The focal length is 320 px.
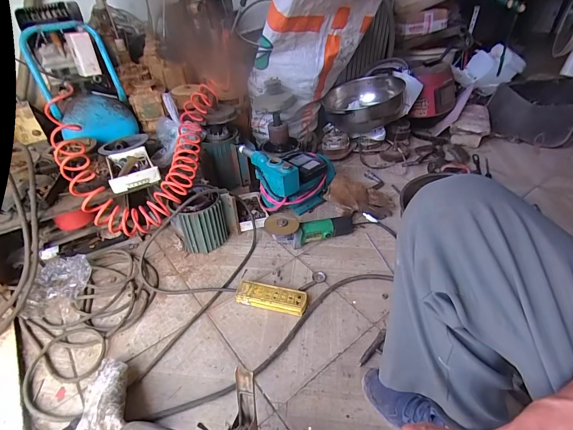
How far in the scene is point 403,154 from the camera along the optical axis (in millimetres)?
1363

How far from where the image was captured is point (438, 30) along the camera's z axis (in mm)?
1600

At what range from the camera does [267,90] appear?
1.142m

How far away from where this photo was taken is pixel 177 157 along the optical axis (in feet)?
3.199

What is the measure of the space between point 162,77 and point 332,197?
85.3 cm

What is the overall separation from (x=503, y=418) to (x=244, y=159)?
991 mm

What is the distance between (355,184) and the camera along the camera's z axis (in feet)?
3.799

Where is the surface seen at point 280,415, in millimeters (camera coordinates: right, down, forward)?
(-12, 391, 628)

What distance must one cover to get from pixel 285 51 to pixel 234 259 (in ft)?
2.507

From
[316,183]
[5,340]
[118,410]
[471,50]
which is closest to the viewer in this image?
[118,410]

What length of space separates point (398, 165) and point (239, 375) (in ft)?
3.737

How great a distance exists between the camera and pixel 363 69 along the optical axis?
4.890ft

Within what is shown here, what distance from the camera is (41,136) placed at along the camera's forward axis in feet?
4.196

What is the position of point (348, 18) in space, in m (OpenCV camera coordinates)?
(0.232, -0.742, 1.215)

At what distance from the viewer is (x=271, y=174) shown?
3.128 feet

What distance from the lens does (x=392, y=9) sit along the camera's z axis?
4.739 feet

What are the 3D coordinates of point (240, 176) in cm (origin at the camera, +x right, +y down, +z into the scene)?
(-17.9, -14.8, 124.4)

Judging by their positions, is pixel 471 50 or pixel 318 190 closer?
pixel 318 190

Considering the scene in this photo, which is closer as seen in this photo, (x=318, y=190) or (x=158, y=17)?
(x=318, y=190)

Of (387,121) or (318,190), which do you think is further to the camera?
(387,121)

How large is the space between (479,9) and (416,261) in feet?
6.543

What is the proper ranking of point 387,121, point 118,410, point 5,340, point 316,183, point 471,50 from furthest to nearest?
point 471,50 → point 387,121 → point 316,183 → point 5,340 → point 118,410

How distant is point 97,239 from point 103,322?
12.61 inches
